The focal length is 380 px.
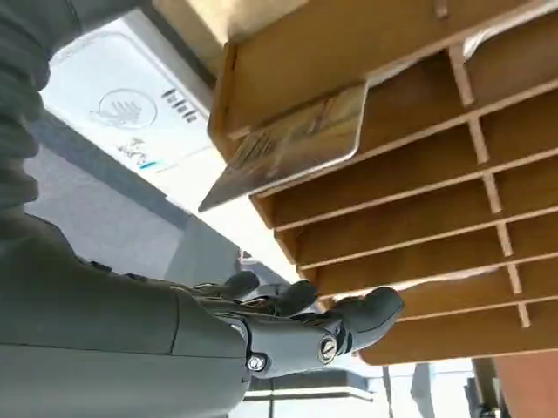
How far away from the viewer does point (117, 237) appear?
2064 mm

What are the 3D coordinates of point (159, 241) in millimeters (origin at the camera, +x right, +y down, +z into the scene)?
(-659, 181, 2095)

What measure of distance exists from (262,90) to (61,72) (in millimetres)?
102

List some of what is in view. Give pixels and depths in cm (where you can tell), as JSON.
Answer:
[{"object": "wooden slotted rack", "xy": [486, 182]}, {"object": "white card sensor", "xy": [128, 109], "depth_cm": 20.8}, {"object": "gold-patterned card", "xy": [295, 144], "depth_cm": 12.6}]

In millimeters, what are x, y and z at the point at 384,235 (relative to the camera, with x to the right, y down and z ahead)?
(52, 13, 183)

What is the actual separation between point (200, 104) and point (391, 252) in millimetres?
130

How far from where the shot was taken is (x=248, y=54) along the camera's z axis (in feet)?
0.640

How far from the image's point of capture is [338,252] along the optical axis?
192 mm

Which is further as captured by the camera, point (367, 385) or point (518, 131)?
point (367, 385)

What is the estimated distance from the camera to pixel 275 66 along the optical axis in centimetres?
17.6

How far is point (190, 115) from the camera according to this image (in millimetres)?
210

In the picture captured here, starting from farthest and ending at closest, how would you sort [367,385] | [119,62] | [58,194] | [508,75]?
[367,385] > [58,194] > [119,62] > [508,75]

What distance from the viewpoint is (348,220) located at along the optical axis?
0.657 ft

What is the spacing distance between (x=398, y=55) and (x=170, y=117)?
129 mm

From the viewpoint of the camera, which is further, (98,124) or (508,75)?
(98,124)

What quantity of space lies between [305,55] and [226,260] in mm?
1361

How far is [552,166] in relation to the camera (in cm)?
15.8

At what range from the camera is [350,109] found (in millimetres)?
127
